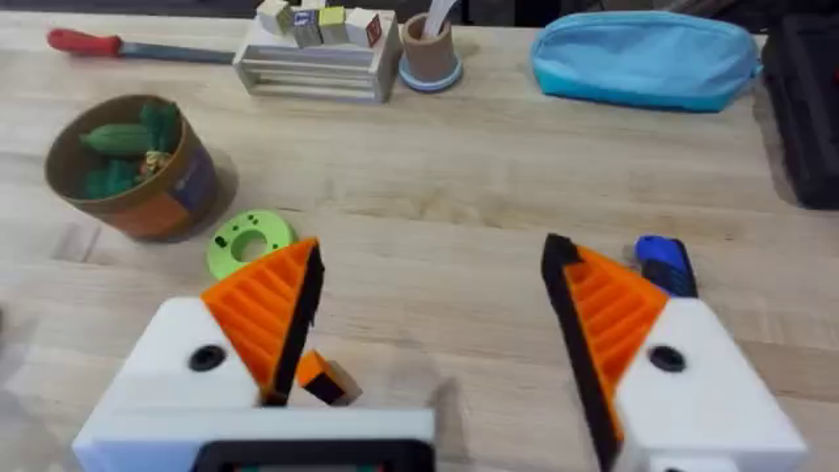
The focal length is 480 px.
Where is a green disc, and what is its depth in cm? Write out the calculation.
Location: (257, 224)
Edge pixels: (206, 258), (282, 220)
Size in the image = √((282 − 206)² + (258 − 220)²) = 85 px
Real size ≈ 8.5 cm
Distance = focal length × real size ÷ size in the image = 480 × 8.5 ÷ 85 = 48.0 cm
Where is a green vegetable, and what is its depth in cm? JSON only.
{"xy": [114, 139], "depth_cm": 49.6}
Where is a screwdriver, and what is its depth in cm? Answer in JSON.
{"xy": [71, 41], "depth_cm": 67.2}
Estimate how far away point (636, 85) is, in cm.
53.6
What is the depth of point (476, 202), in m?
0.518
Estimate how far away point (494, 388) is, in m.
0.422
